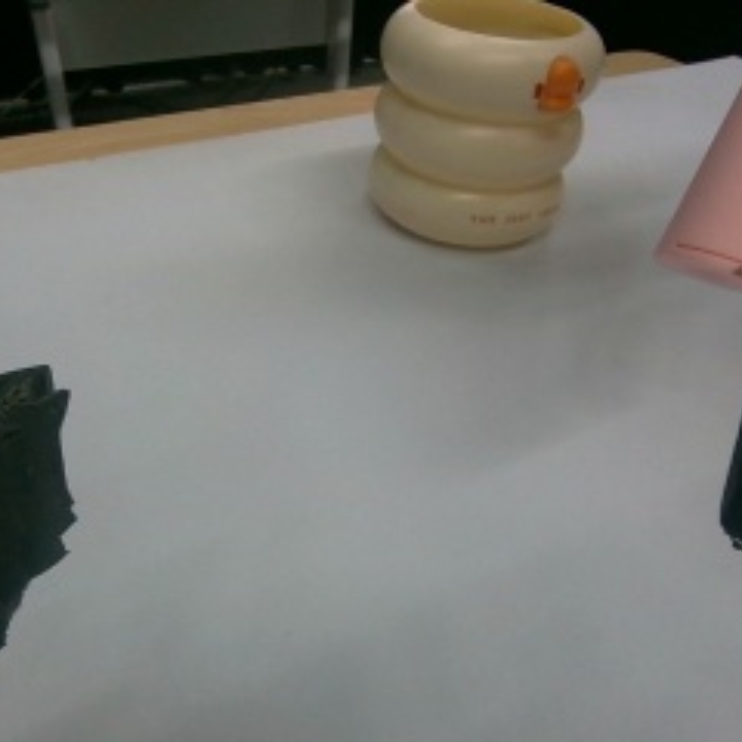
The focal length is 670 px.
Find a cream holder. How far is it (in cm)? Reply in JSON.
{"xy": [493, 60], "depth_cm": 27.9}
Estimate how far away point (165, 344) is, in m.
0.272
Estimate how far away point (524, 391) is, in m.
0.263
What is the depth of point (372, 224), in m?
0.353
